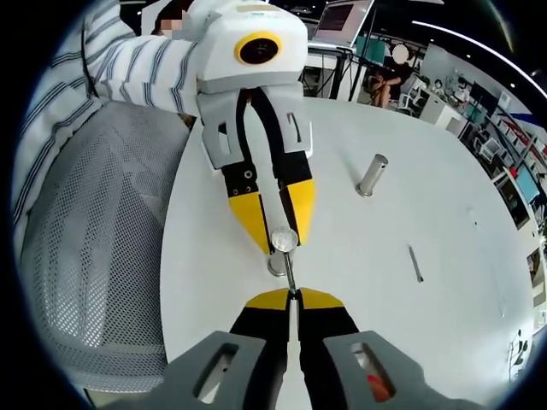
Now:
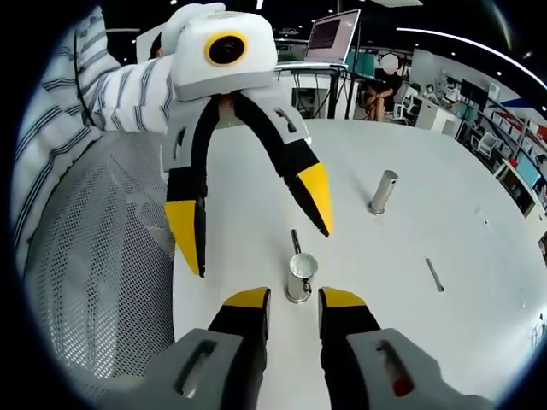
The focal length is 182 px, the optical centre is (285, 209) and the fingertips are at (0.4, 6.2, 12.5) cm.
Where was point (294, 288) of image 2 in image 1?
[276, 262]
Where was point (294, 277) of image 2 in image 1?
[276, 251]
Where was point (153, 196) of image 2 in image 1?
[149, 165]
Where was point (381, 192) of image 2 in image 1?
[370, 175]
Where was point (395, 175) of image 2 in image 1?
[385, 160]
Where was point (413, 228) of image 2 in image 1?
[398, 214]
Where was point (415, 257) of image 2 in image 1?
[397, 243]
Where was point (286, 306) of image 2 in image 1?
[268, 279]
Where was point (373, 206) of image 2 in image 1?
[362, 187]
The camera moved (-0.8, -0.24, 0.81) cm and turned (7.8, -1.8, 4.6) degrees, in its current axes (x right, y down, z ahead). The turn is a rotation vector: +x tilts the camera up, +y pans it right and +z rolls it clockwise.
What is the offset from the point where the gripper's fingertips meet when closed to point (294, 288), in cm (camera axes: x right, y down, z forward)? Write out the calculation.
Match in image 1: (276, 262)
Lens distortion: small
Without the rotation = (276, 262) rotated by (-7.8, 1.8, -4.6) degrees = (287, 290)
Disparity in x = 287 - 294 = -7 px, too small to triangulate
Depth: about 13.1 cm
Right of the camera: about 0.7 cm
Down from the camera: about 6.1 cm
Offset = (right, down, depth) - fingertips = (0.7, 6.1, 13.1) - (0.4, 6.2, 12.5) = (0.3, -0.1, 0.6) cm
Between the fingers? maybe
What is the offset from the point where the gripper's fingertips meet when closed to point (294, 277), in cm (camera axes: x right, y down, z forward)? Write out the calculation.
Match in image 1: (276, 251)
Lens distortion: small
Without the rotation = (276, 251) rotated by (-7.8, 1.8, -4.6) degrees = (286, 278)
Disparity in x = 286 - 294 = -8 px, too small to triangulate
Depth: about 11.5 cm
Right of the camera: about 0.6 cm
Down from the camera: about 4.6 cm
Offset = (right, down, depth) - fingertips = (0.6, 4.6, 11.5) - (0.4, 6.2, 12.5) = (0.2, -1.6, -1.0) cm
Between the fingers? maybe
